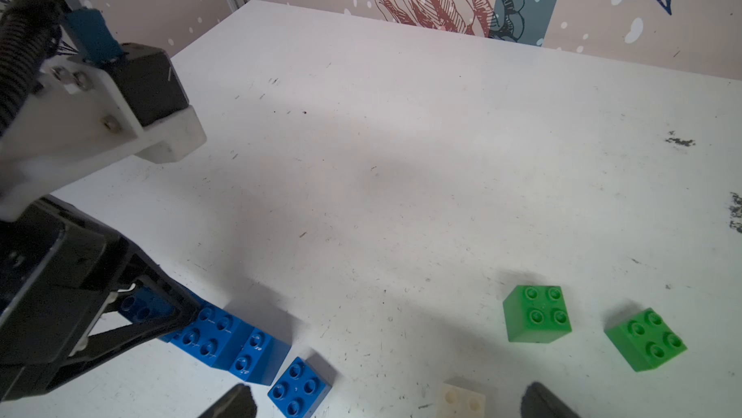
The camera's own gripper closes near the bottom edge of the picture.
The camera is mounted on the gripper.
The lateral shift required before the jaws line up with the blue brick at (x=299, y=392) is 6.6 cm to the left.
The distance between the lens and the stepped blue block at (x=256, y=366) is 19.3 cm.
To bring the tool in line with the stepped blue block at (x=256, y=366), nudge it left.
